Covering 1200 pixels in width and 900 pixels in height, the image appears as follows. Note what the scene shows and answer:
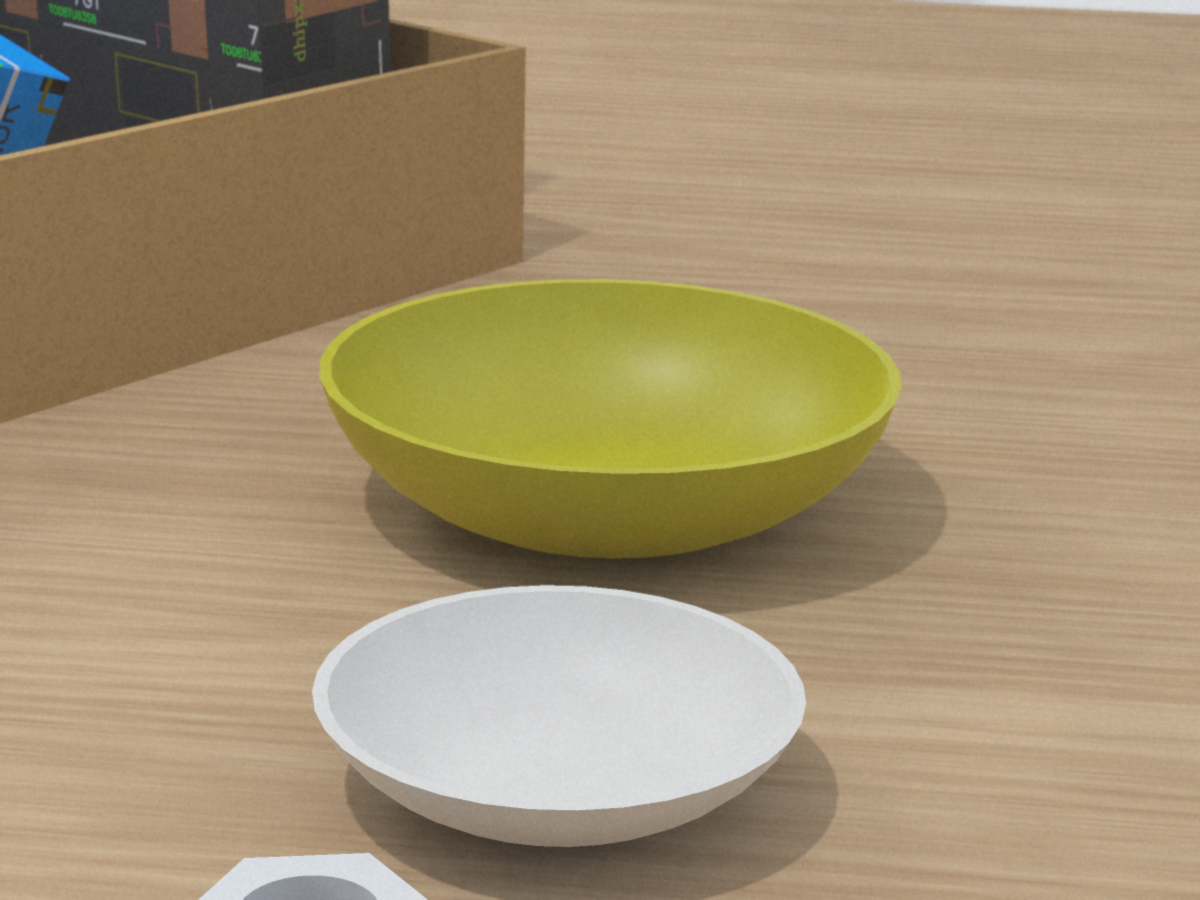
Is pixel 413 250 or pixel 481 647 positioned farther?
pixel 413 250

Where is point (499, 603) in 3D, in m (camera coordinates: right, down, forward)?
(-0.022, 0.034, 0.542)

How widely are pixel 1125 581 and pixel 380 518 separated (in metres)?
0.19

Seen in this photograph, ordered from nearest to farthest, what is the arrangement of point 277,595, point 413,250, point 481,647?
point 481,647 → point 277,595 → point 413,250

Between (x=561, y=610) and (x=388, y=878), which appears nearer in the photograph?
(x=388, y=878)

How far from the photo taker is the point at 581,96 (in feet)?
3.56

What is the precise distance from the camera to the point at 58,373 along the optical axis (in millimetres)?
706

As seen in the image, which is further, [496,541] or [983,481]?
[983,481]

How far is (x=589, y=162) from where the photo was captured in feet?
3.21

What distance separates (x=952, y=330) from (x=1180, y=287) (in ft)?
0.33

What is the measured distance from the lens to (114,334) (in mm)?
718

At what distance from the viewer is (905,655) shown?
0.57m

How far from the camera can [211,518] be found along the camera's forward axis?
0.63m

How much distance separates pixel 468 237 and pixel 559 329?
13.6 centimetres

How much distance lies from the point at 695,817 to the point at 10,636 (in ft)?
0.60

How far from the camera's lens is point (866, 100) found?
1.09 meters

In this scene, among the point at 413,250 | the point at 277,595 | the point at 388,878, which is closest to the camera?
the point at 388,878

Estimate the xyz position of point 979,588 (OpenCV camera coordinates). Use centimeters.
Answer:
(9.3, 3.4, 60.5)

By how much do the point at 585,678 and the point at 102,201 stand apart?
247 mm

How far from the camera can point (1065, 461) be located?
68.7 cm

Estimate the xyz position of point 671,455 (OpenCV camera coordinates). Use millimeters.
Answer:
(20, 2, 672)

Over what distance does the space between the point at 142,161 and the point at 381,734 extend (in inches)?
10.29

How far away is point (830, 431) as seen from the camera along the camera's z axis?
65.3 cm
